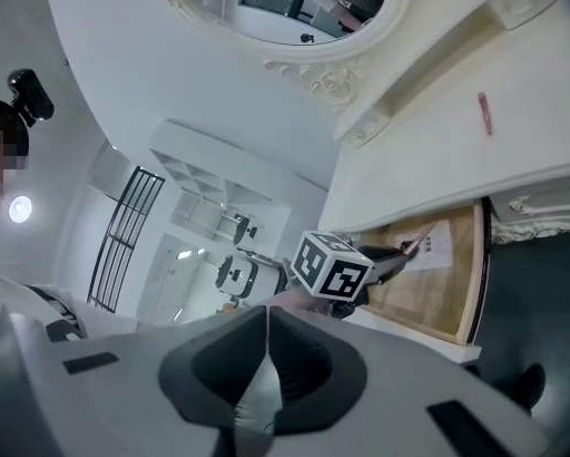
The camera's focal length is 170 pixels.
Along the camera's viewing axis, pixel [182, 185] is 160.4 cm out.
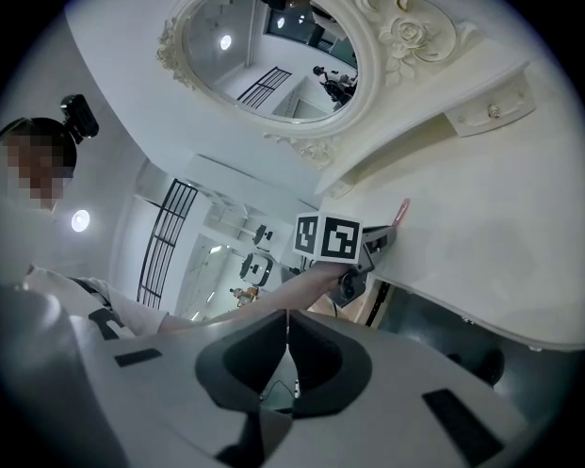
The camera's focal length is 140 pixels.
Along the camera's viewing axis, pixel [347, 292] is 23.1 cm out.
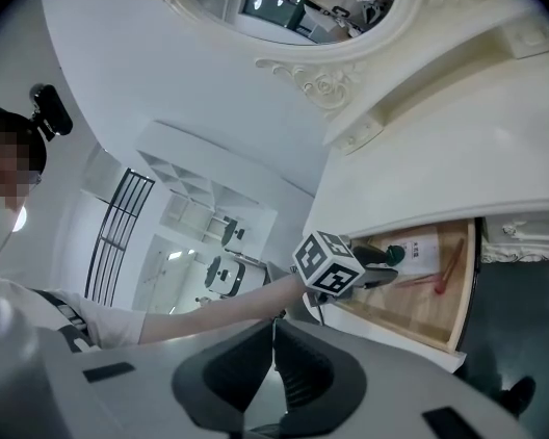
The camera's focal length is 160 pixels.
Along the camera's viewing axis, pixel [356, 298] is 37.3 cm out.
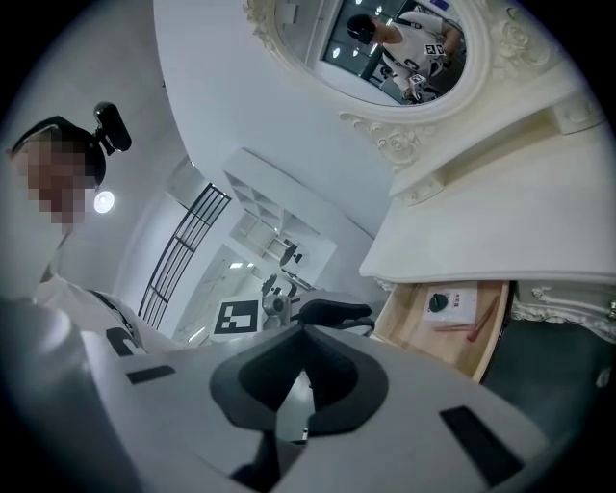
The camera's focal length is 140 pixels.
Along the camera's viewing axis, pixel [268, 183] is 105.2 cm out.
